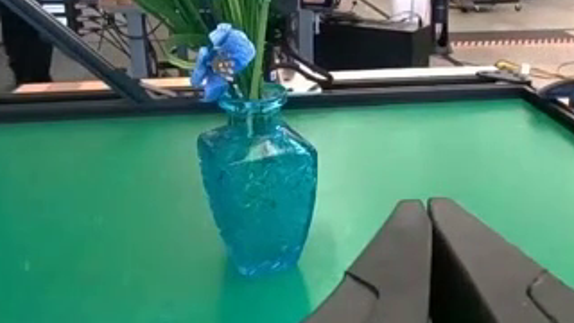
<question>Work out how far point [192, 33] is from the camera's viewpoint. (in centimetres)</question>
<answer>33</answer>
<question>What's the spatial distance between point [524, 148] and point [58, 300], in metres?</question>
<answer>0.47</answer>
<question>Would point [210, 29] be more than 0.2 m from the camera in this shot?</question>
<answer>yes</answer>
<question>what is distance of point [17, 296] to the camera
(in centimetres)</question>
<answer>41</answer>
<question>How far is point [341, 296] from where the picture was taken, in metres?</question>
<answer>0.07</answer>
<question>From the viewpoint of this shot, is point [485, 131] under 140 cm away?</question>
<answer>yes</answer>
